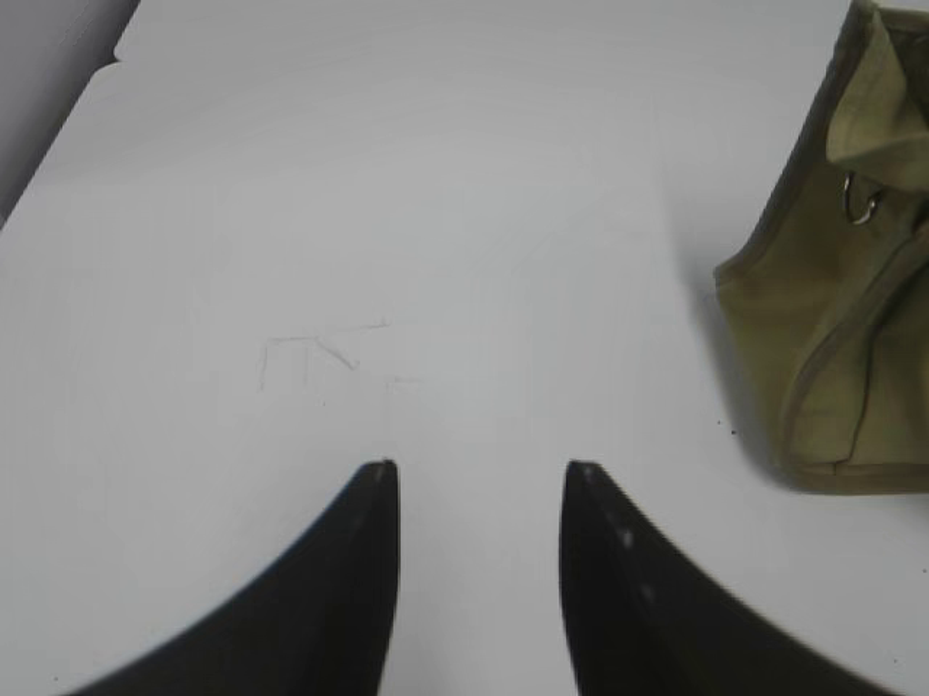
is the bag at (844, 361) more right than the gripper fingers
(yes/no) yes
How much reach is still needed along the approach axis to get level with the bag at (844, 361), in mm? 118 millimeters
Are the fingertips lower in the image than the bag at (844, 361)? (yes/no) yes
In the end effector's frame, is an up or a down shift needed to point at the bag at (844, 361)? down
